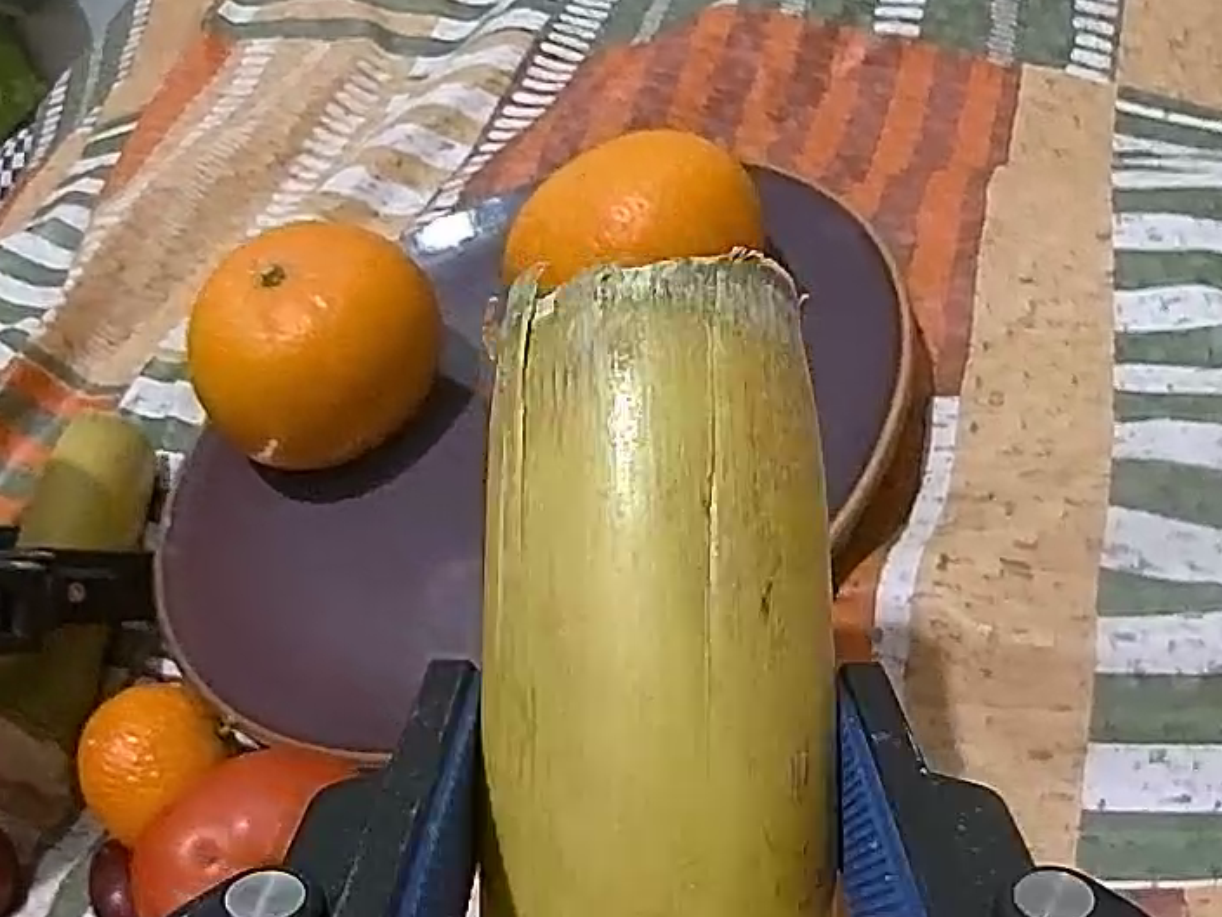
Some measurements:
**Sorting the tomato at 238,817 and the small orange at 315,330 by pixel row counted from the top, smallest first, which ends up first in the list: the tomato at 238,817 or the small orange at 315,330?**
the small orange

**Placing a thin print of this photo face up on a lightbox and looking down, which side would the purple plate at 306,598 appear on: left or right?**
left

